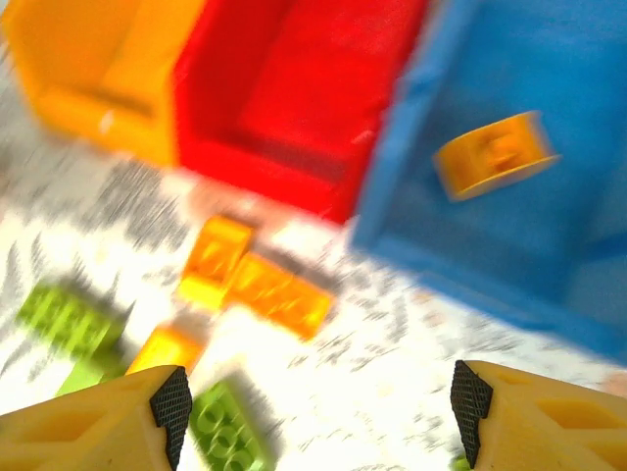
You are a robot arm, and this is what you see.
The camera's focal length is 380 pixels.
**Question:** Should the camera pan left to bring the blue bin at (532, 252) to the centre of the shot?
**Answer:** no

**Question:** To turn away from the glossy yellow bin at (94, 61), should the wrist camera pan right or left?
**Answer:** right

